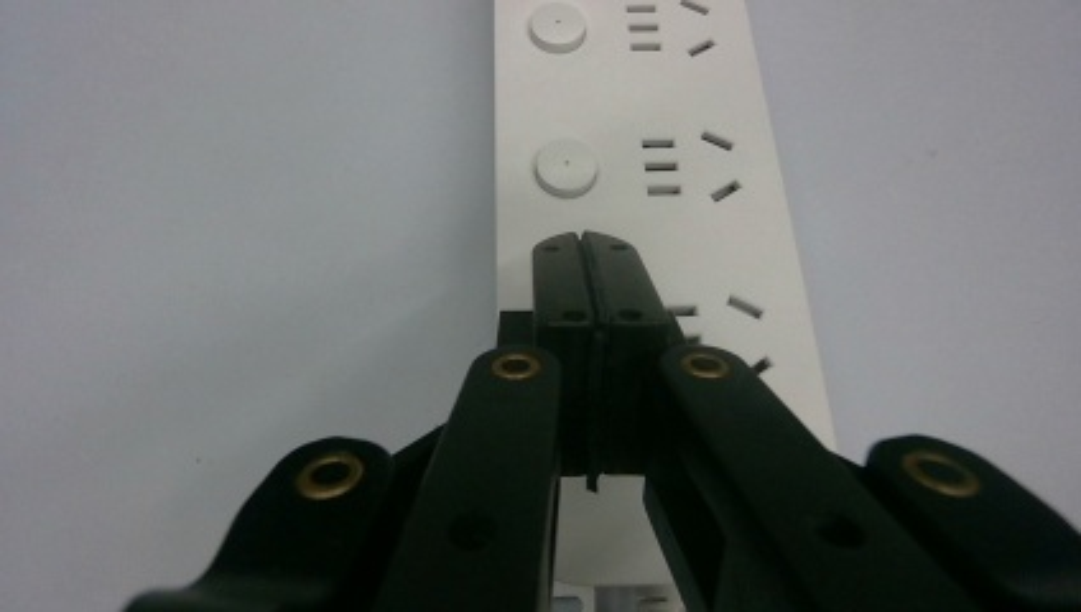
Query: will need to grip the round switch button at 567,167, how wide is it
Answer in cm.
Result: 1.5 cm
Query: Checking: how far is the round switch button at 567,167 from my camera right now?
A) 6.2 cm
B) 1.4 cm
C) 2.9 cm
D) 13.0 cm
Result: D
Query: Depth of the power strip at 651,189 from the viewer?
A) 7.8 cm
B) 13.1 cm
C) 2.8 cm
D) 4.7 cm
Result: B
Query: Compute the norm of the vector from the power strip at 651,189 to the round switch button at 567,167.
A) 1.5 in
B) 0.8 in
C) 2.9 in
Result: B
